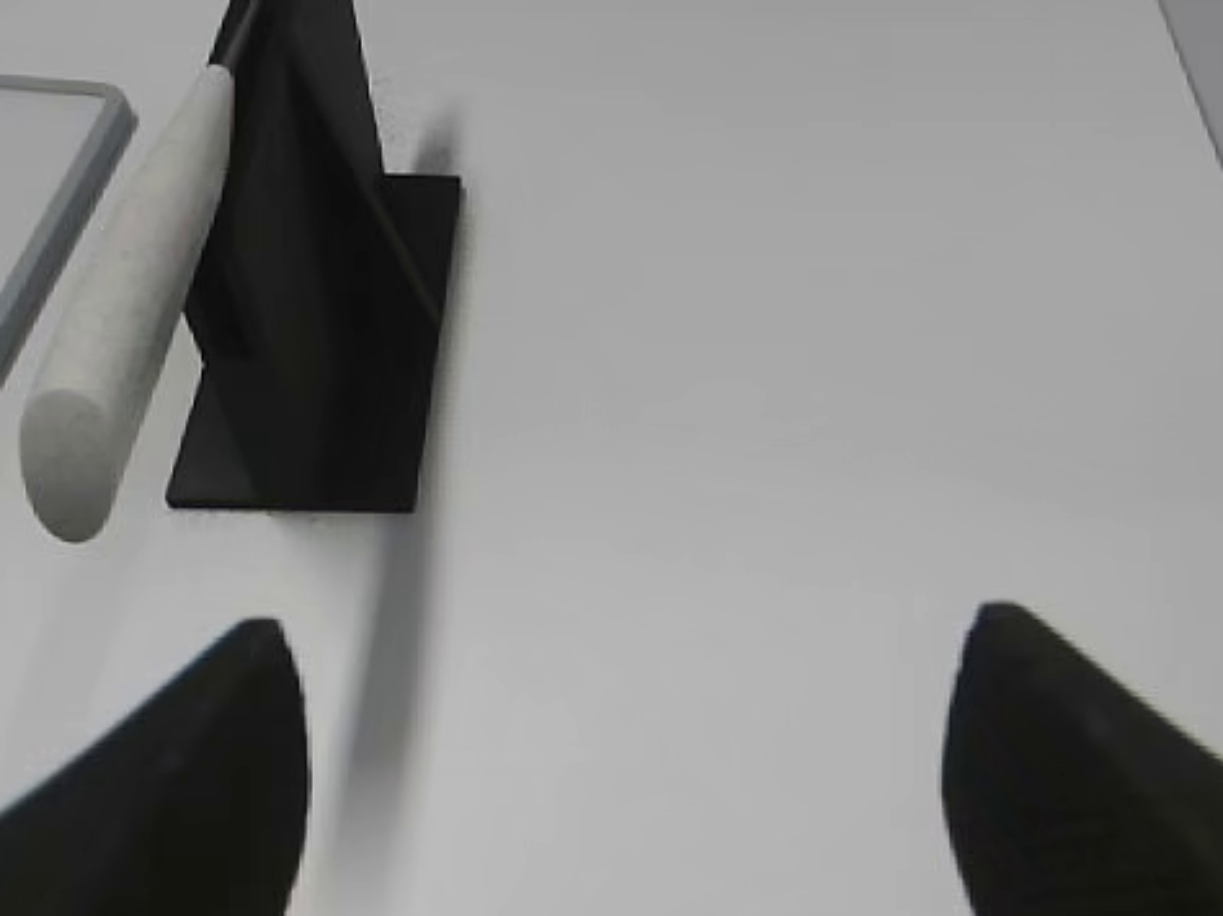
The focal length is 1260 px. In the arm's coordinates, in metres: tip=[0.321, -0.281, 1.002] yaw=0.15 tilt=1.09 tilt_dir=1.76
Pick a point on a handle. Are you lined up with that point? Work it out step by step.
Handle: at (127, 305)
Where the gripper would land if lowered straight down: below the image
Error right in the image ≈ -0.107 m
Error up in the image ≈ 0.131 m
Image right, in the arm's axes = (cos(yaw), sin(yaw)) = (cos(0.15), sin(0.15)) = (0.989, 0.149)
Image up, in the arm's axes = (-sin(yaw), cos(yaw)) = (-0.149, 0.989)
Move = error right × image right + error up × image up = -0.107 × (0.989, 0.149) + 0.131 × (-0.149, 0.989) = (-0.125, 0.114) m
New position = tip + move = (0.321, -0.281) + (-0.125, 0.114) = (0.196, -0.167) m
Distance to move = √((-0.125)² + 0.114²) = 0.169 m
Lined up (within 0.02 m)? 0.169 ≥ 0.02, so no
